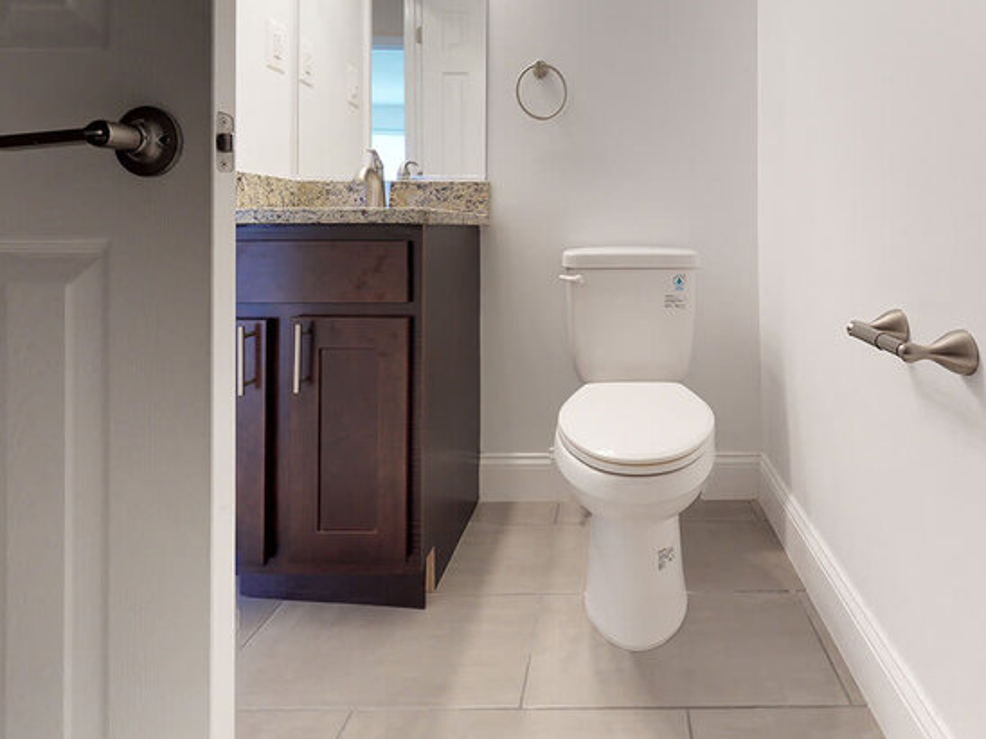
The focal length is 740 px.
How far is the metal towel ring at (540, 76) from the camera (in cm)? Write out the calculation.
Opposite edges: (542, 60), (542, 122)
True span ≈ 19.8 cm
Apparent span = 122 − 60 = 62 px
Distance = focal length × true span / apparent span = 740 × 19.8 / 62 = 236.3 cm
